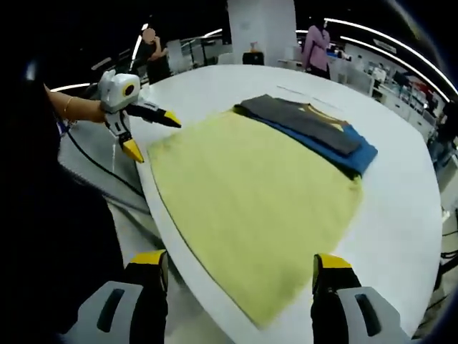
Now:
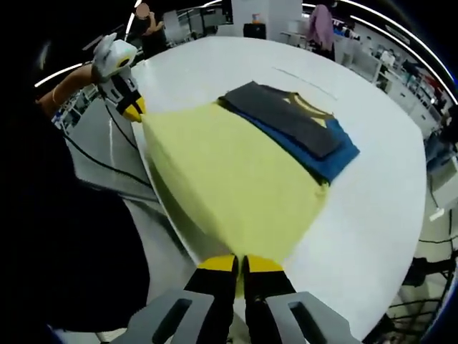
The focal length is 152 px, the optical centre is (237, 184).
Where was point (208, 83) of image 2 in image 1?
[218, 98]
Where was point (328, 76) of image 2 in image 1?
[332, 91]
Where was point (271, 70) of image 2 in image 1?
[278, 88]
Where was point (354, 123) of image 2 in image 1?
[366, 128]
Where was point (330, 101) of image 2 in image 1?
[340, 110]
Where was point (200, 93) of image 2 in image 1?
[210, 106]
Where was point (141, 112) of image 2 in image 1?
moved
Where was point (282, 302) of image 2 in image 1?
on the gripper
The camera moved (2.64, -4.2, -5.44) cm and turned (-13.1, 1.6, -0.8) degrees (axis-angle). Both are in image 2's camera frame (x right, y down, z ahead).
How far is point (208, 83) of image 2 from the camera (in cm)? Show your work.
In image 1: (218, 98)
Lens distortion: too large to triangulate
Depth by eye ~ 43.0 cm
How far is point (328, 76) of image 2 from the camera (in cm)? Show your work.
In image 1: (332, 91)
Lens distortion: too large to triangulate
Depth by eye ~ 45.3 cm
